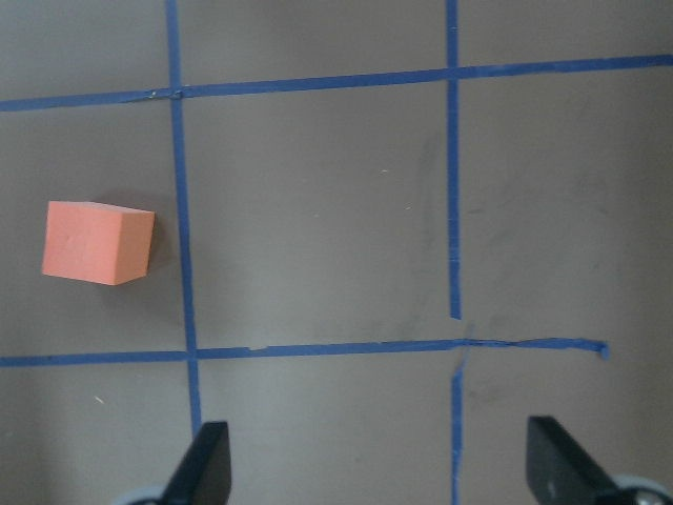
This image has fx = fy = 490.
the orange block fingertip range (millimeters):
310
